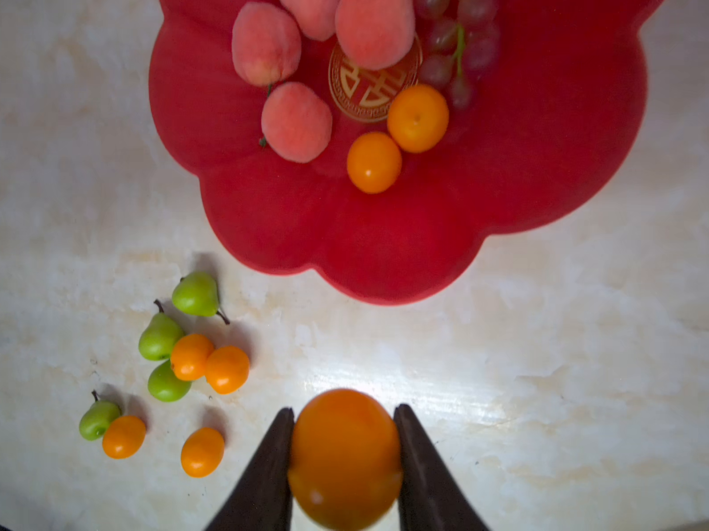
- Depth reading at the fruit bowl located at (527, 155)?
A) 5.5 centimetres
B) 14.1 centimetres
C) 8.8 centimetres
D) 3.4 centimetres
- B) 14.1 centimetres
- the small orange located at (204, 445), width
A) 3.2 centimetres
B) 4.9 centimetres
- A) 3.2 centimetres
